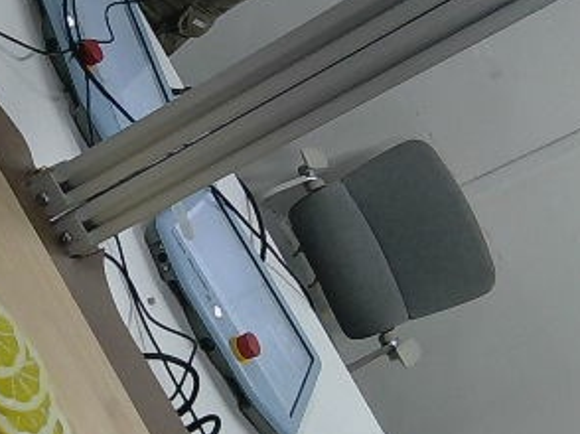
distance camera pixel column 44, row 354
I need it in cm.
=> 54.5 centimeters.
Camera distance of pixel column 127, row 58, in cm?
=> 110.8 centimeters.
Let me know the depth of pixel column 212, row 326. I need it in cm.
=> 99.3 centimeters.
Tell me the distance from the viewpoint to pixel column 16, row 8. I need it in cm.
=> 97.5 centimeters.
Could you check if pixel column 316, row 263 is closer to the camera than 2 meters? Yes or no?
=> No.
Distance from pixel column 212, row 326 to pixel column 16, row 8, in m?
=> 0.411 meters.
